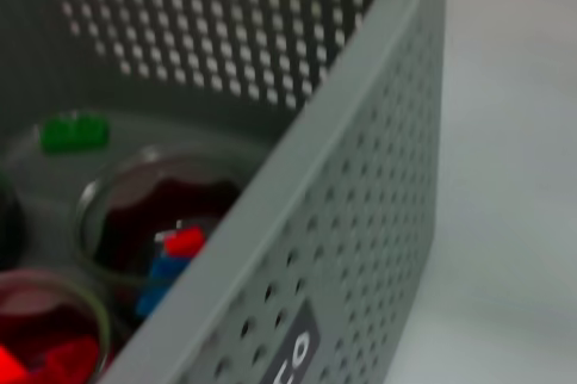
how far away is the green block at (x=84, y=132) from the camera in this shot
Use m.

Depth: 0.368 m.

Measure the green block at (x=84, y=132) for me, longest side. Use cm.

close to 3.4 cm

